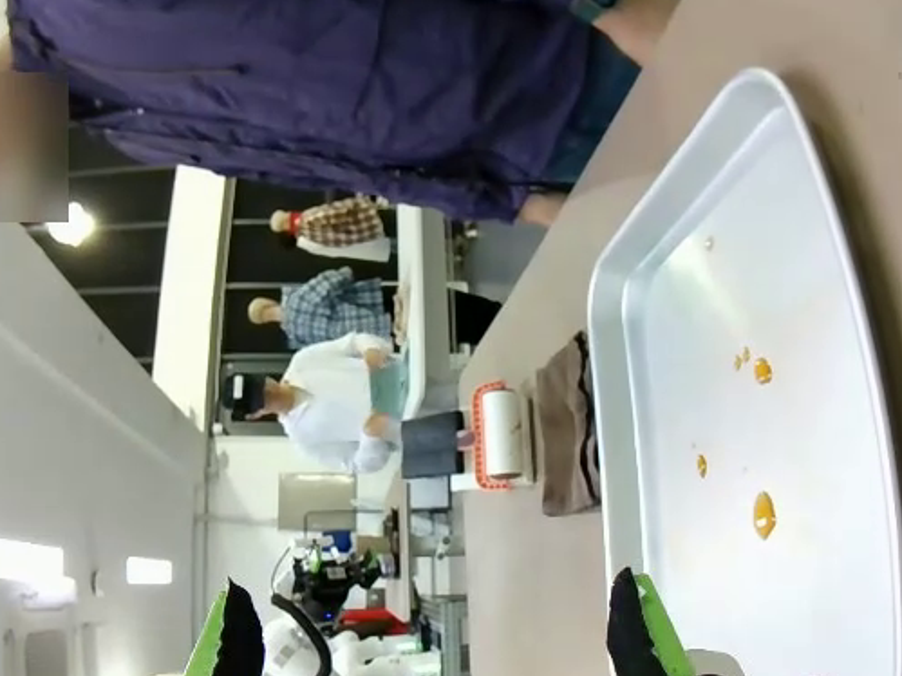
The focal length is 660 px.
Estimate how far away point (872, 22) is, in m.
0.21
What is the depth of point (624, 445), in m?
0.50
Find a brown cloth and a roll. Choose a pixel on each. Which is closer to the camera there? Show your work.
Brown cloth: at (564, 409), depth ≈ 63.9 cm
Roll: at (501, 445), depth ≈ 77.9 cm
Depths: 63.9 < 77.9
Closer: brown cloth
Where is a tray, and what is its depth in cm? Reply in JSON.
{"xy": [725, 273], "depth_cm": 36.6}
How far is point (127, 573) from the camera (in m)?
3.90
